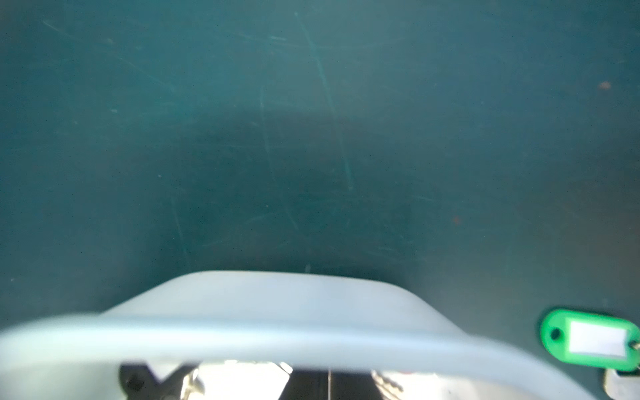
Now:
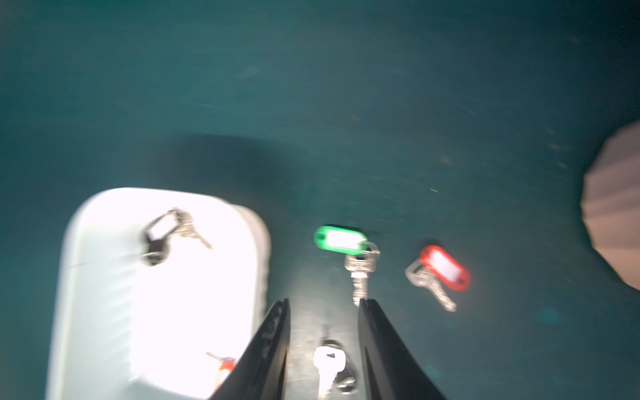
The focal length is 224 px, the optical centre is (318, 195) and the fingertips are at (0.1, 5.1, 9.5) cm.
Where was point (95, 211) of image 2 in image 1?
out of view
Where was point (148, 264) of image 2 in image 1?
out of view
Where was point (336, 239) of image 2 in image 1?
[585, 338]
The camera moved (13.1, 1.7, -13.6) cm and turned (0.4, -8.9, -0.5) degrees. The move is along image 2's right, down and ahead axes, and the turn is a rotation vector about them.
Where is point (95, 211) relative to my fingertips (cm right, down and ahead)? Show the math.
Match in image 1: out of view, so can't triangulate
Estimated depth ≈ 19.1 cm
Right of the camera = (x - centre x) × depth / focal length = (95 - 318) × 19.1 / 224 = -19.0 cm
Down from the camera = (y - centre y) × depth / focal length = (211 - 195) × 19.1 / 224 = 1.4 cm
Offset = (right, down, depth) - fingertips = (-19.0, 1.4, 19.1) - (0.1, 5.1, 9.5) = (-19.1, -3.7, 9.6) cm
Between the fingers? no
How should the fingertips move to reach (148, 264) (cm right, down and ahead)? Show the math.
Match in image 1: out of view, so can't triangulate
Estimated depth ≈ 24.2 cm
Right of the camera ≈ -18.4 cm
Down from the camera ≈ 7.0 cm
Offset = (right, down, depth) - fingertips = (-18.4, 7.0, 24.2) - (0.1, 5.1, 9.5) = (-18.5, 1.9, 14.7) cm
Between the fingers? no
